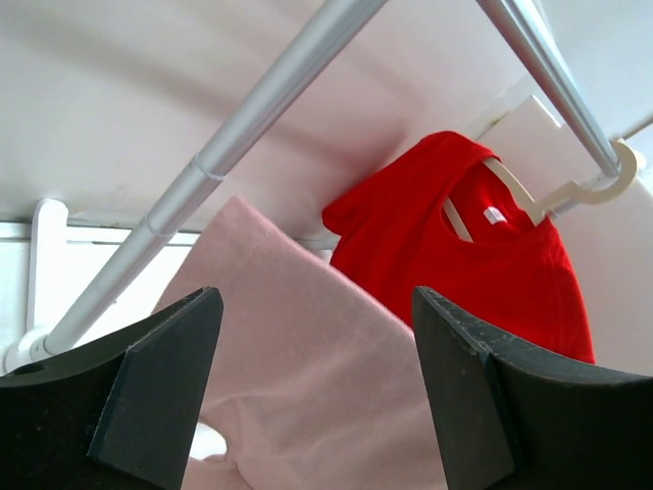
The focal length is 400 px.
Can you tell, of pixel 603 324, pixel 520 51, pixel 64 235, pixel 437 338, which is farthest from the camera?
pixel 603 324

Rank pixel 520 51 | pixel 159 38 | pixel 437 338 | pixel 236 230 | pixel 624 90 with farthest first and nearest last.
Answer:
1. pixel 624 90
2. pixel 159 38
3. pixel 520 51
4. pixel 236 230
5. pixel 437 338

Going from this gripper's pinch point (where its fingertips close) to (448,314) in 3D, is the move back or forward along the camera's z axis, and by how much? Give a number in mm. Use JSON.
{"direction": "back", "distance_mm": 38}

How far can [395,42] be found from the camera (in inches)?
19.89

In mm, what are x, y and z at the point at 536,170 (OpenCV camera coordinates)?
(366, -141, 701)

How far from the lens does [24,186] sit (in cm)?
43.5

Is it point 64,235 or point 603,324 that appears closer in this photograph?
point 64,235

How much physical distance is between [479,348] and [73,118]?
44.8 centimetres

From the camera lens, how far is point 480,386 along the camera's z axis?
84 mm

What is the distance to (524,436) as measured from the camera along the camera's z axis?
2.57 inches

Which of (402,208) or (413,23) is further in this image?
(402,208)

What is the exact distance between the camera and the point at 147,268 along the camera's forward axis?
538 millimetres

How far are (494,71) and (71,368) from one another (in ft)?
2.44

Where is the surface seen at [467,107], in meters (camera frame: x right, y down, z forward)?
(0.250, -0.259, 0.718)

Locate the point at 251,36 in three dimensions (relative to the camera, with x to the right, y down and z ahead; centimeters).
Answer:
(-8.0, -22.0, 40.6)

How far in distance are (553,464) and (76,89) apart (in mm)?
452

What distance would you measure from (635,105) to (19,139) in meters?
1.37

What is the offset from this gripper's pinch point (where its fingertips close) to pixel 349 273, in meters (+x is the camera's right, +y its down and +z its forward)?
(0.042, 0.024, 0.573)

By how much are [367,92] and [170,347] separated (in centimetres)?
53.0

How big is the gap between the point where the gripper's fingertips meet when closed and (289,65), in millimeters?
114

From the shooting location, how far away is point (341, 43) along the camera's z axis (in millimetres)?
182

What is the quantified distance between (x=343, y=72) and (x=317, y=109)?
61 millimetres

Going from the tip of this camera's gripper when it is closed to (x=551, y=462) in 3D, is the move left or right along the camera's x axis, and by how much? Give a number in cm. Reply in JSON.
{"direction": "right", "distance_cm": 4.1}

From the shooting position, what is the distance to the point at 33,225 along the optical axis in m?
0.45

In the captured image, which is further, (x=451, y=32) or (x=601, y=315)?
(x=601, y=315)

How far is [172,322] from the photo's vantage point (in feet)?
0.35

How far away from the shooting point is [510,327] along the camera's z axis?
1.640ft
